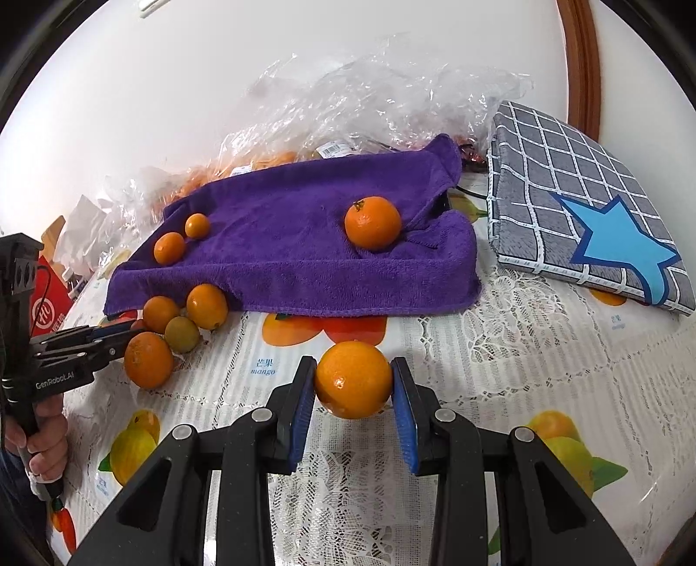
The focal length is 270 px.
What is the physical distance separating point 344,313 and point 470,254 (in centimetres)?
8.2

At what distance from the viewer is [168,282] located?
0.614ft

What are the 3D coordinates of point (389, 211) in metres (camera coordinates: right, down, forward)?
(0.027, -0.061, 0.185)

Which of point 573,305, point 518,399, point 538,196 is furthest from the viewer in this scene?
point 538,196

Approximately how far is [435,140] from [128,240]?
49.9 centimetres

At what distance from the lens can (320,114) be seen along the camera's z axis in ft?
1.14

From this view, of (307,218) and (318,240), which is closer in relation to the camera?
(318,240)

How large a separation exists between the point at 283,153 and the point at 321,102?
0.338 feet

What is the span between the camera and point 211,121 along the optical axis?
38.9 cm

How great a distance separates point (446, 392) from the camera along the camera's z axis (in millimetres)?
125

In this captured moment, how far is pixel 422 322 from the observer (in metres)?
0.16

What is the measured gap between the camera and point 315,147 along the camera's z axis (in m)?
0.34

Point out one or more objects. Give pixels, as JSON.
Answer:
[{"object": "lace-look tablecloth", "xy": [522, 348]}, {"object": "grey checked cushion", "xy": [579, 196]}]

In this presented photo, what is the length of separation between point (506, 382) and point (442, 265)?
0.07 meters

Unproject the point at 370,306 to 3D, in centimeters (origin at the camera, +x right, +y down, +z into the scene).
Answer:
(1.0, 0.6, 15.6)

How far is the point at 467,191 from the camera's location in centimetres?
26.0

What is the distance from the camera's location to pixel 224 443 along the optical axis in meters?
0.07

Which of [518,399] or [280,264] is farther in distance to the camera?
[280,264]
